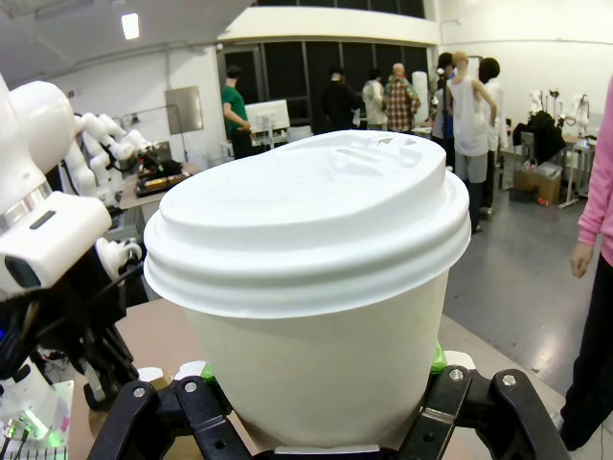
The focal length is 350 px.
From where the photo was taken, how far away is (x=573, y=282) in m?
2.115

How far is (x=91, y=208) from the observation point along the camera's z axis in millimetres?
189

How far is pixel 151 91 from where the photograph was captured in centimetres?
535.3

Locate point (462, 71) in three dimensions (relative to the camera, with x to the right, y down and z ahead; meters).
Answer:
(1.348, -1.438, 2.576)

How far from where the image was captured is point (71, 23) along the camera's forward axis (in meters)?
2.491

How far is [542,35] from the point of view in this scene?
14.993 ft

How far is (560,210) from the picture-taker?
134.28 inches

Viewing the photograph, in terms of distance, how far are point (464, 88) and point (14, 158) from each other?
3148 millimetres

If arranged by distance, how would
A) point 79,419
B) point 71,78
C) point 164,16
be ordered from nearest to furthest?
point 79,419, point 164,16, point 71,78

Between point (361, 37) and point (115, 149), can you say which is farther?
point (361, 37)

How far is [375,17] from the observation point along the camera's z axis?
6.200m

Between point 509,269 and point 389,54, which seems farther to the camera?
point 389,54

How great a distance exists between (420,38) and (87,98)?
22.886 ft

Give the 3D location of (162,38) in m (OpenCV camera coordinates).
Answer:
(-2.290, -3.161, 4.591)

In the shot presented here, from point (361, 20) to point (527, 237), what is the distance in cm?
554.9

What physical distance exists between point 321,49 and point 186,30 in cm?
283.0

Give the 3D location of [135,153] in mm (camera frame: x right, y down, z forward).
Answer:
(-1105, -542, 2031)

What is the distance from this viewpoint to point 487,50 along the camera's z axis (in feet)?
19.064

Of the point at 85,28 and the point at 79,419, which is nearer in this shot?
the point at 79,419

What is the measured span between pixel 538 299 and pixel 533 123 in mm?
2656

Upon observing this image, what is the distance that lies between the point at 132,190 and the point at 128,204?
0.457 metres

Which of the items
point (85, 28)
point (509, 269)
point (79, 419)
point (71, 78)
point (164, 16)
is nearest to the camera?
point (79, 419)

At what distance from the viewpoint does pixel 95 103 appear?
4.950 metres
